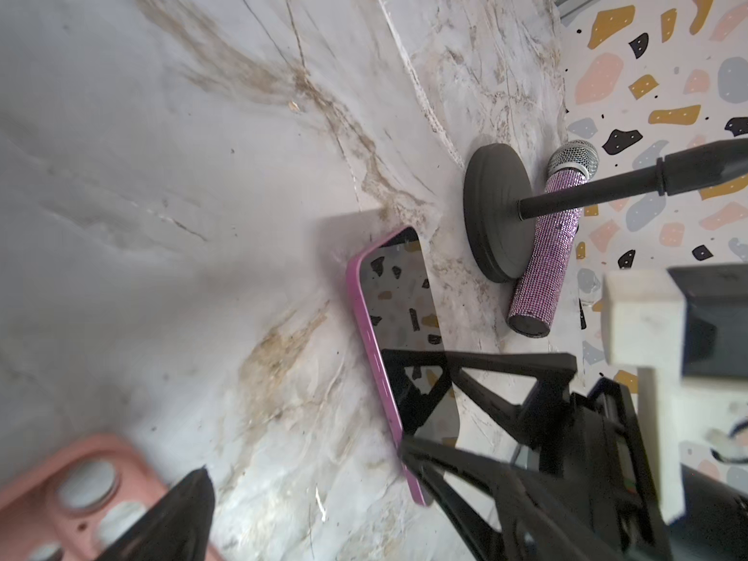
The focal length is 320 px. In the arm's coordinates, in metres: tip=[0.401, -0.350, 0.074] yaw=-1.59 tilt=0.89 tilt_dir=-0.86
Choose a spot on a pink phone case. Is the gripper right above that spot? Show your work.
Pink phone case: at (354, 283)
Spot straight below the gripper: (254, 440)
Offset right in the image ≈ 0.051 m
Offset up in the image ≈ 0.067 m
Image right, in the arm's axes = (cos(yaw), sin(yaw)) = (cos(-1.59), sin(-1.59)) = (-0.019, -1.000)
Image up, in the arm's axes = (-sin(yaw), cos(yaw)) = (1.000, -0.019)
Move = offset right * image right + offset up * image up = 0.051 * (-0.019, -1.000) + 0.067 * (1.000, -0.019) = (0.066, -0.052) m
Goal = tip + move = (0.401, -0.350) + (0.066, -0.052) = (0.467, -0.402) m
Distance to move = sqrt(0.066^2 + (-0.052)^2) = 0.084 m
Lined up (within 0.02 m)? 0.084 >= 0.02, so no
